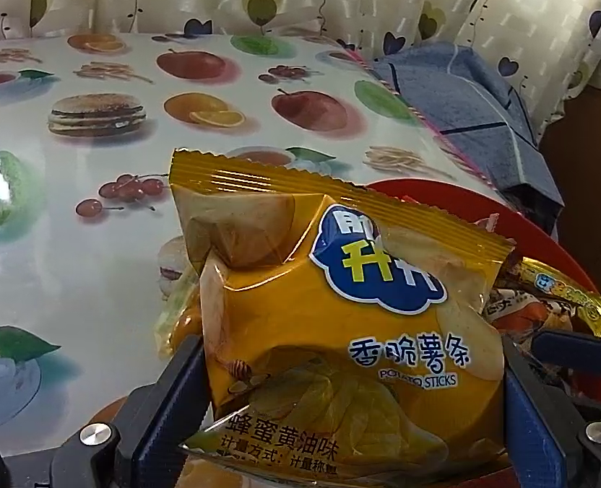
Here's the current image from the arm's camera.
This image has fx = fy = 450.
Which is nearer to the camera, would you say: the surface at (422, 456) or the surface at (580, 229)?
the surface at (422, 456)
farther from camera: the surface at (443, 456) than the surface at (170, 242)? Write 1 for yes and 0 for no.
0
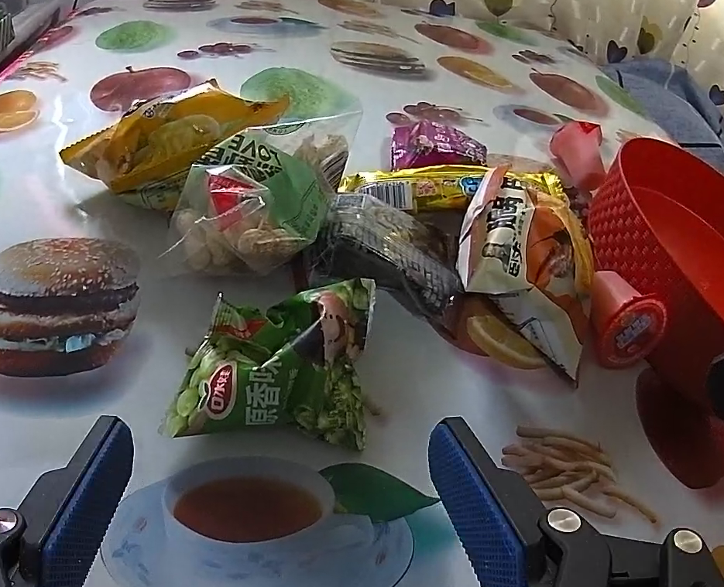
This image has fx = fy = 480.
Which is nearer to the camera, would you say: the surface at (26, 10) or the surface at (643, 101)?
the surface at (26, 10)
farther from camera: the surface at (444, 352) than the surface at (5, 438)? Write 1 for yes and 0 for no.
1
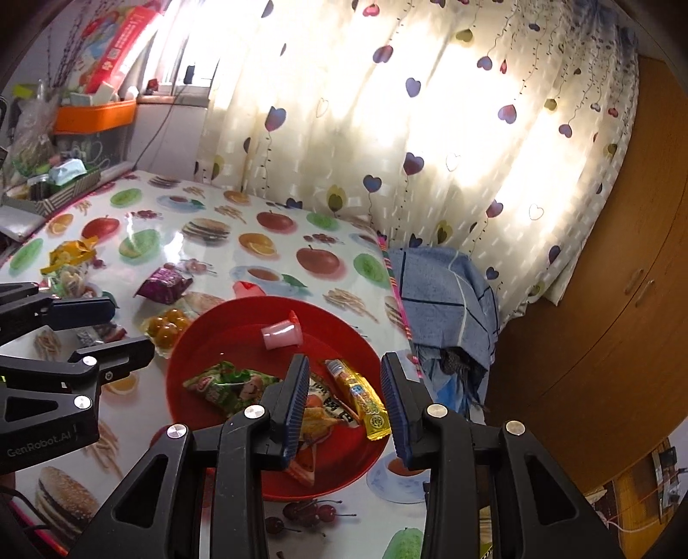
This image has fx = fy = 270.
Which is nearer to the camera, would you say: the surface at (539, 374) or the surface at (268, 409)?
the surface at (268, 409)
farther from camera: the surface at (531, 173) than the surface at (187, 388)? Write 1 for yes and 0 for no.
1
